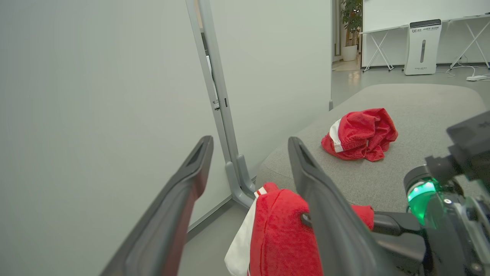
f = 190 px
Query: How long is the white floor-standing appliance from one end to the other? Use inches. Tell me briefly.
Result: About 28.3 inches, I think.
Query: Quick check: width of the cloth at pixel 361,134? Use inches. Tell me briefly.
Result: I'd estimate 4.4 inches.
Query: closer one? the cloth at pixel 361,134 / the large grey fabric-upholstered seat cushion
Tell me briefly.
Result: The cloth sits closer.
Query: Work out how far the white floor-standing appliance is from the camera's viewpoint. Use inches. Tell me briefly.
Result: That's 95.8 inches.
